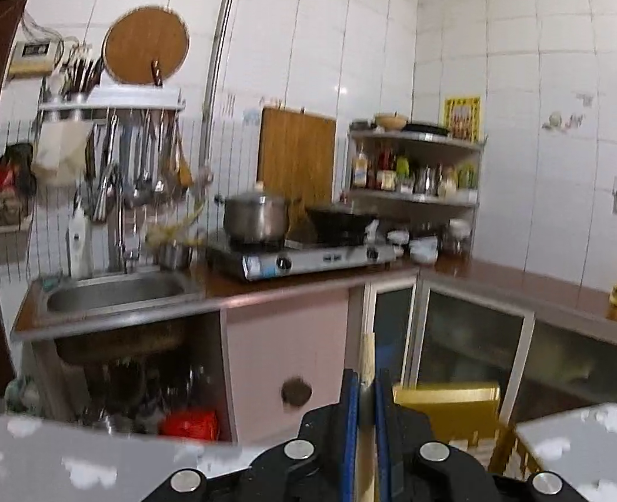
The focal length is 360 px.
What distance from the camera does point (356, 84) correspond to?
6.242 ft

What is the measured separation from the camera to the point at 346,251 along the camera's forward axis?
4.507 feet

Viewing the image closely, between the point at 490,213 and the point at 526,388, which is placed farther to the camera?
the point at 490,213

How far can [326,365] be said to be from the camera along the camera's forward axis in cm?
139.4

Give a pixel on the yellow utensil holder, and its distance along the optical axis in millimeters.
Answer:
[448, 399], 268 millimeters

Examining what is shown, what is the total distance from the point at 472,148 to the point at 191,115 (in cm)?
142.2

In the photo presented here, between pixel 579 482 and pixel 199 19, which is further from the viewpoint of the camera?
pixel 199 19

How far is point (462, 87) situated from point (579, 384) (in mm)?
1732

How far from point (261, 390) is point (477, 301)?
89.7 cm

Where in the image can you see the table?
(42, 482)

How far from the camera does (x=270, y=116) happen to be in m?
1.616

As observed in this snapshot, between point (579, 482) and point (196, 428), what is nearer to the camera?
point (579, 482)

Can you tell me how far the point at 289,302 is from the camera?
1.216 meters

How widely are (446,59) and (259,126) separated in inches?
50.76

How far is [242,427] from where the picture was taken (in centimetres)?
116.5

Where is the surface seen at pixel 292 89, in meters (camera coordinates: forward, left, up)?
(1.677, 0.103, 0.796)

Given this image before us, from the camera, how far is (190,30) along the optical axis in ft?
4.315

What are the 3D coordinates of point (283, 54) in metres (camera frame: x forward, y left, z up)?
(1.605, 0.152, 0.966)

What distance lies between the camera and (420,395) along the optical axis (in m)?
0.273
